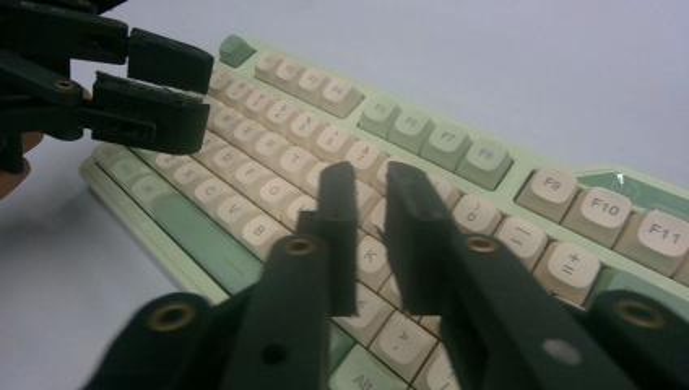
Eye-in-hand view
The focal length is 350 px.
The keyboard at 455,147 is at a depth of 156mm.
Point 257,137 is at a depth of 189mm.
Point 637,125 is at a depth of 196mm.
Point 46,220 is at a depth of 217mm.
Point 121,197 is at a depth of 188mm.
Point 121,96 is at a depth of 136mm.
